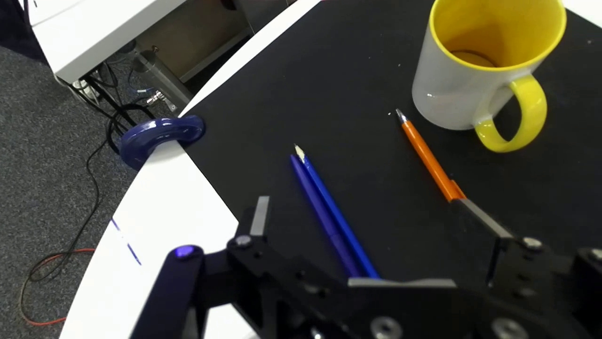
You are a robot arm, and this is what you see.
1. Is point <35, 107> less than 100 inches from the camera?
yes
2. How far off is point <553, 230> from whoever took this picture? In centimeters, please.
25.5 centimeters
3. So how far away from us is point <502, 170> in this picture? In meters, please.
0.275 meters
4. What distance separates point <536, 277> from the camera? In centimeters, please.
9.4 centimeters
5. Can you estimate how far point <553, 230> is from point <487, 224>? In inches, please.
7.2 inches
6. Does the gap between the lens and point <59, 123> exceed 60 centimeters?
yes
